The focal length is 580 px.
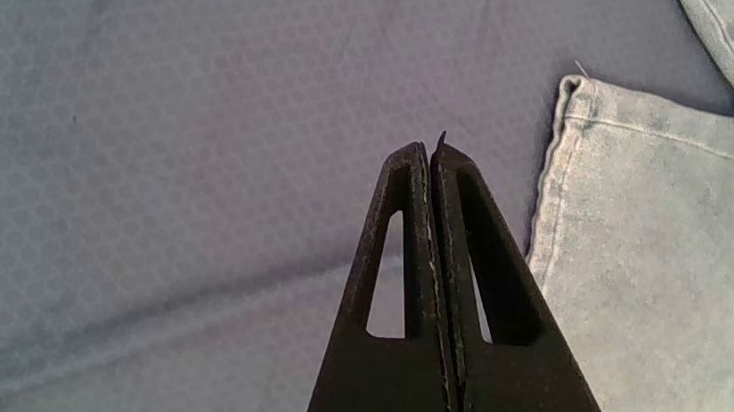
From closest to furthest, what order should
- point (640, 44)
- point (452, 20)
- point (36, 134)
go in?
point (36, 134)
point (452, 20)
point (640, 44)

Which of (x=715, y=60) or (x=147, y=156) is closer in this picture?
(x=147, y=156)

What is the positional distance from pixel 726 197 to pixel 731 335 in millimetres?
97

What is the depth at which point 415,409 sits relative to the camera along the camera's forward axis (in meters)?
0.074

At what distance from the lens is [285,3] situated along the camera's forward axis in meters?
0.256

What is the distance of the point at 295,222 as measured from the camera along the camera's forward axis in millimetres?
272

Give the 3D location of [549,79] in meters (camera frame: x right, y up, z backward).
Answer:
(0.100, 0.070, -0.314)

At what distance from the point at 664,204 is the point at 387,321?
18.8cm

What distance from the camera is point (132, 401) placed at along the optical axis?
0.257 metres

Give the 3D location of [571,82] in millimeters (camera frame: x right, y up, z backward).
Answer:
(113, 68, -315)

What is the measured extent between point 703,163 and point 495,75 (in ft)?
0.508

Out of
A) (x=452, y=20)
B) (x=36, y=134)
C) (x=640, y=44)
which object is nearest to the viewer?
(x=36, y=134)

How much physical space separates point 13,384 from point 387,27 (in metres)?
0.222

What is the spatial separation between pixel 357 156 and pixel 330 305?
0.243 ft

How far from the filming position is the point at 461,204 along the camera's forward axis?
11.3 cm

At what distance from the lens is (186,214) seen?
0.253 metres

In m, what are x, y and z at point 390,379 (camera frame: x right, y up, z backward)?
(0.003, -0.023, -0.078)

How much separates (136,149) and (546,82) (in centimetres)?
21.1

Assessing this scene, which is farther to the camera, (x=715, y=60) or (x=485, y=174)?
(x=715, y=60)

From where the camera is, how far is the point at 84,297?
0.795 feet

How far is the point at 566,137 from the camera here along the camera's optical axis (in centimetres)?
31.6

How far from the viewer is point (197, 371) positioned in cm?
26.6

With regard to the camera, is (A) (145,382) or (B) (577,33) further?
(B) (577,33)
